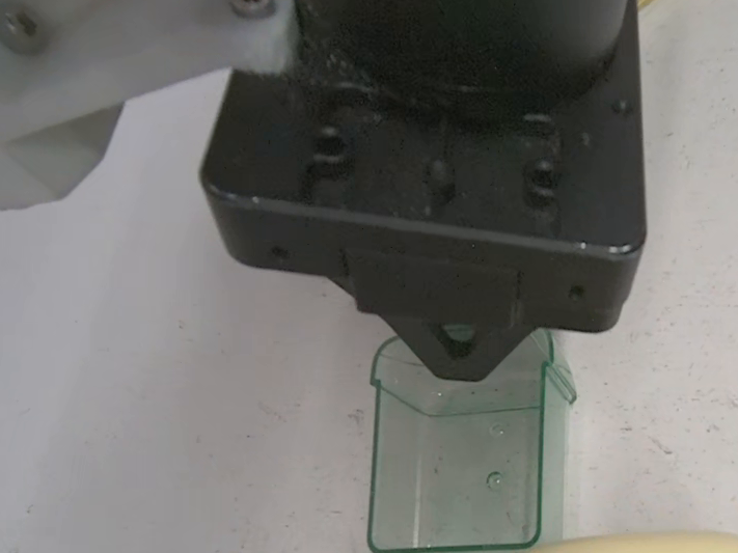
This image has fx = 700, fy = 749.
more distant: point (625, 445) or point (492, 257)	Point (625, 445).
point (627, 470) depth	18.9 cm.
point (411, 255) camera depth	11.5 cm.
point (4, 321) depth estimate	37.0 cm.
depth at point (612, 394)	20.3 cm.
distance from camera to point (389, 121)	12.2 cm.
